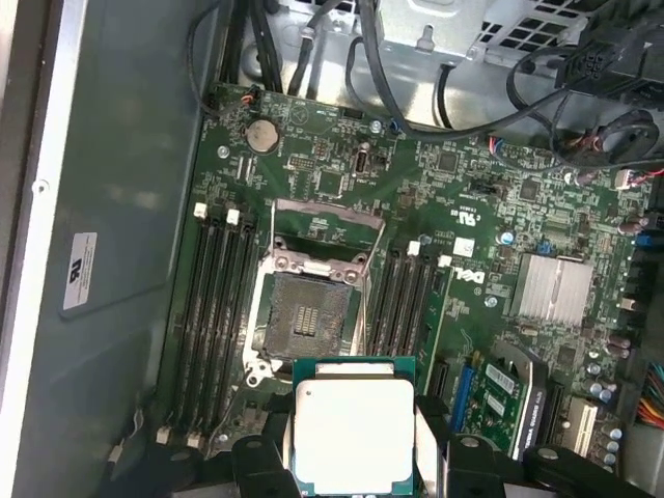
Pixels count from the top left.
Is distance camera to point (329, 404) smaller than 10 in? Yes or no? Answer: Yes
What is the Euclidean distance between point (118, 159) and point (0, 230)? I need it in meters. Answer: My estimate is 0.062 m.
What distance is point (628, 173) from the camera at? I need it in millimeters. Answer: Maybe 272 mm.
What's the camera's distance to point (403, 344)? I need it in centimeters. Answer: Somewhere near 27.7 cm.
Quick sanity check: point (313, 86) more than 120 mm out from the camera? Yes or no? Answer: Yes
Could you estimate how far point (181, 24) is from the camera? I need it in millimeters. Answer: It's roughly 209 mm from the lens.
